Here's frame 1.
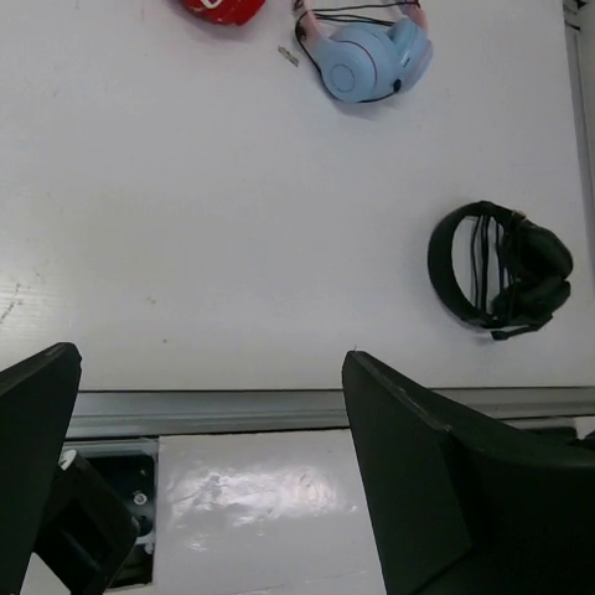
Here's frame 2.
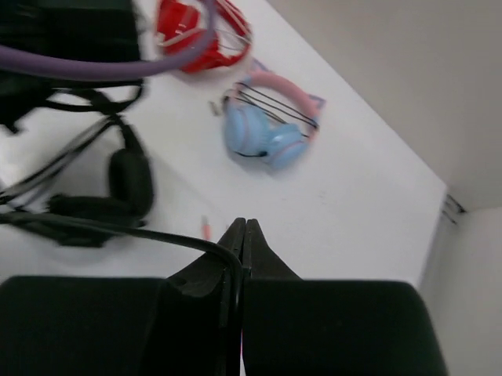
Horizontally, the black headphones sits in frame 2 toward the left.
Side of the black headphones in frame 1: right.
